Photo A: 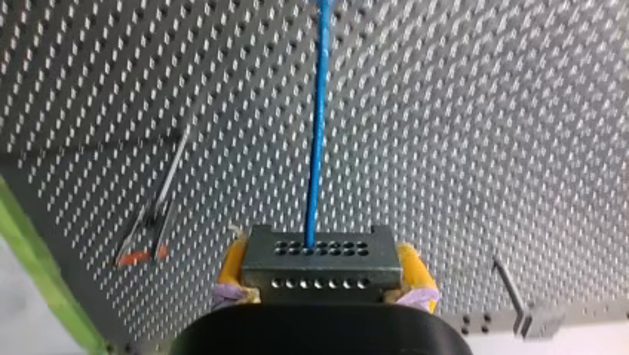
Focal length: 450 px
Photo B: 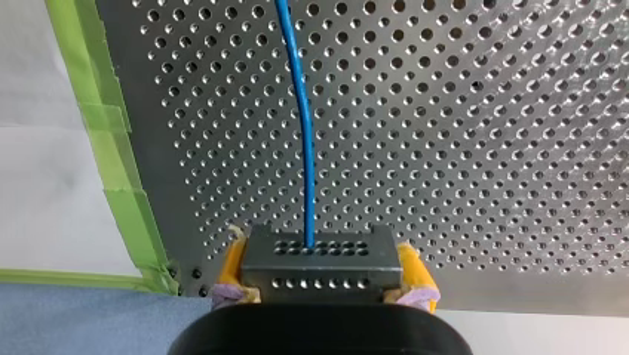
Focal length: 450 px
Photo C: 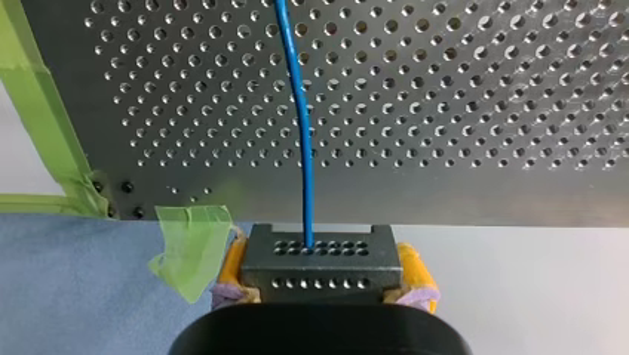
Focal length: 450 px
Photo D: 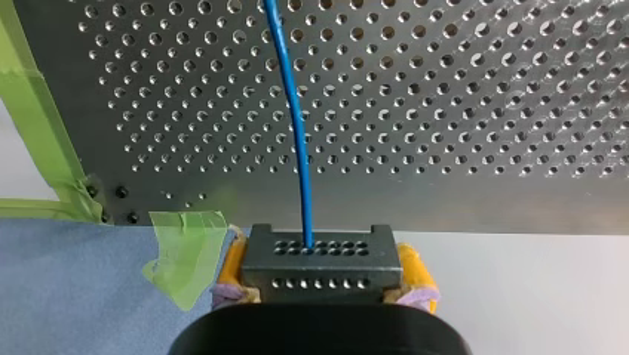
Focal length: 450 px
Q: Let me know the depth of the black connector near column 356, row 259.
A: 11.5 cm
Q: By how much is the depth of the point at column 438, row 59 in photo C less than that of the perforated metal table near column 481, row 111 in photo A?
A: 11.9 cm
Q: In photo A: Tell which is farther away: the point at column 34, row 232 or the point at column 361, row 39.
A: the point at column 34, row 232
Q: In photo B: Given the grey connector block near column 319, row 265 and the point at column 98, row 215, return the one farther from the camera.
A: the point at column 98, row 215
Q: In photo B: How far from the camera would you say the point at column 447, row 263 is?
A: 44.9 cm
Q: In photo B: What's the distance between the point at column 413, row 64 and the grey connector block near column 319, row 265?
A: 25.7 cm
